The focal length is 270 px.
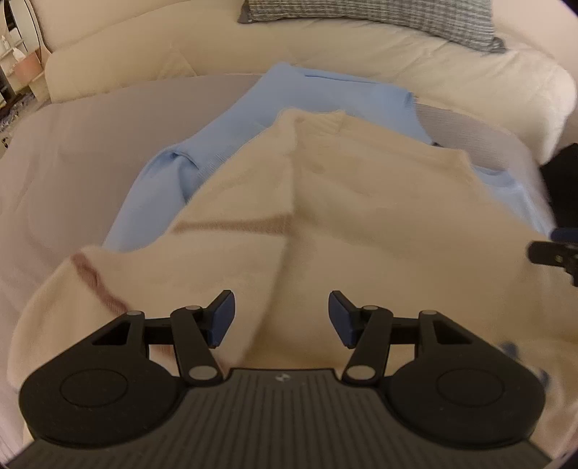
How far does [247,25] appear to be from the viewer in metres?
0.338

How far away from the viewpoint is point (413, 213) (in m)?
0.198

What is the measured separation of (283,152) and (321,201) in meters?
0.049

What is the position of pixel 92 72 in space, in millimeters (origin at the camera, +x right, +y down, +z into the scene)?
(-490, -407, 454)

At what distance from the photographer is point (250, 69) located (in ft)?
1.237

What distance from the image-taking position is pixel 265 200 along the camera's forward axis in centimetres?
19.5

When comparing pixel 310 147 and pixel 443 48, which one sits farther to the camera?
pixel 443 48

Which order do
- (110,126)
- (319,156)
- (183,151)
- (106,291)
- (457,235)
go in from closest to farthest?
1. (106,291)
2. (457,235)
3. (319,156)
4. (183,151)
5. (110,126)

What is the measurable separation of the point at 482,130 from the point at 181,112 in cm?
40.9

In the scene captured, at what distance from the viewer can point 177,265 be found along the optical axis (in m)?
0.183

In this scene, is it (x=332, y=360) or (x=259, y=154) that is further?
(x=259, y=154)

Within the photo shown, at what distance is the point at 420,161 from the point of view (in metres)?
0.226

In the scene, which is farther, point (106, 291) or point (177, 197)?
point (177, 197)

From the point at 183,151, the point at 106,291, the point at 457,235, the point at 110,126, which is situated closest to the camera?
the point at 106,291

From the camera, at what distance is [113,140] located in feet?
1.048

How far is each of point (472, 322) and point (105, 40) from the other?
0.826 metres

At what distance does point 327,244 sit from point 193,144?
180 millimetres

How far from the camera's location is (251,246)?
185 mm

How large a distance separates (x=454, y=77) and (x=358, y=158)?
247 millimetres

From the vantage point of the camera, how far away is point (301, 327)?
178 millimetres

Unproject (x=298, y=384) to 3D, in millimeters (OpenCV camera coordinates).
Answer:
(3, 36, 57)

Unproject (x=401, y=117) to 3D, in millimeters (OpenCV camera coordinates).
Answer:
(138, -137, 278)

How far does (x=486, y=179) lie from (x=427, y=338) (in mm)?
247
